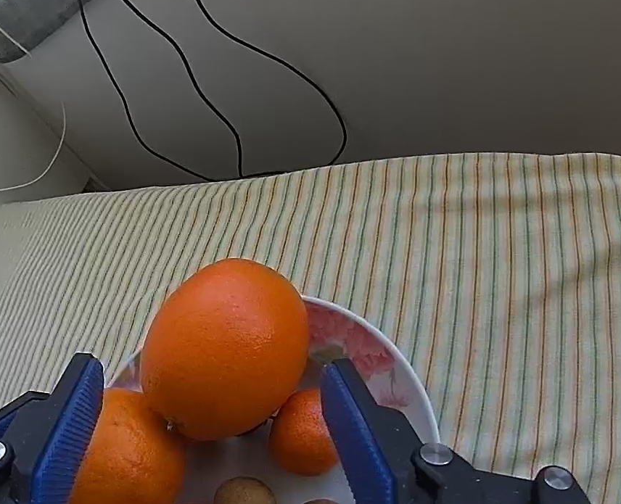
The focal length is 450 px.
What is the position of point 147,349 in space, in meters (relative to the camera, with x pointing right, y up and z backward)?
(-0.059, -0.037, -0.155)

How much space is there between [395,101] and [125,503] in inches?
15.67

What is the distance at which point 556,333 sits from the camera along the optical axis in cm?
18.2

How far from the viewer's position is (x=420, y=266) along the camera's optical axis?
8.97 inches

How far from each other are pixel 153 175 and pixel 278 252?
0.374 metres

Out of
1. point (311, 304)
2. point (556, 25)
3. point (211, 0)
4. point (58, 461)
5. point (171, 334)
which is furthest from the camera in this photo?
point (211, 0)

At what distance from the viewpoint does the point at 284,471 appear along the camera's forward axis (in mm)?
184

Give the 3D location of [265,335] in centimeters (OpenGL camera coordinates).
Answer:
(-1.5, -2.9, -15.2)

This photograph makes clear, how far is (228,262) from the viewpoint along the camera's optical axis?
169mm

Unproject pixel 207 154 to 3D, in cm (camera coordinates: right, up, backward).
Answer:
(-11.8, 11.6, -50.7)

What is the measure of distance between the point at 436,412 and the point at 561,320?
0.073 meters

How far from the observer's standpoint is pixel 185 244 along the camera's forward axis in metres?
0.295

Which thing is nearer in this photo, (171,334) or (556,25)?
(171,334)

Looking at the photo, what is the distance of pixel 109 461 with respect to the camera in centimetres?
13.7

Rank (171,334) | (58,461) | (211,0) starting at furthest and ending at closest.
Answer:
(211,0) > (171,334) > (58,461)

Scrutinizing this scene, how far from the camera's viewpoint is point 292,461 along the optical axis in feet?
0.530

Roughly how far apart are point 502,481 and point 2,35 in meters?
0.591

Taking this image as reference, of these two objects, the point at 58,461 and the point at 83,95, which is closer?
the point at 58,461

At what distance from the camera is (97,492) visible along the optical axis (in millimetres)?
131

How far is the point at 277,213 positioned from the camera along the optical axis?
0.282 metres

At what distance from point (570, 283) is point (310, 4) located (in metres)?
0.292

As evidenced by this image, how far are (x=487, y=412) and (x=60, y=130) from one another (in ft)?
1.967

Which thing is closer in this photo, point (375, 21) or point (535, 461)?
point (535, 461)
